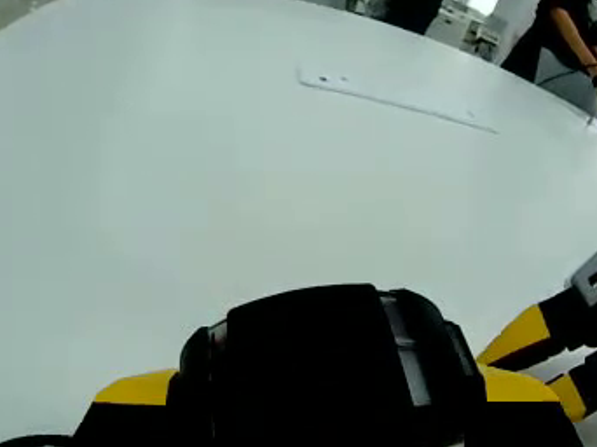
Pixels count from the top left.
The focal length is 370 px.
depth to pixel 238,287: 7 inches
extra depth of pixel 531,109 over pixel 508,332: 22 inches
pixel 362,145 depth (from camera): 13 inches
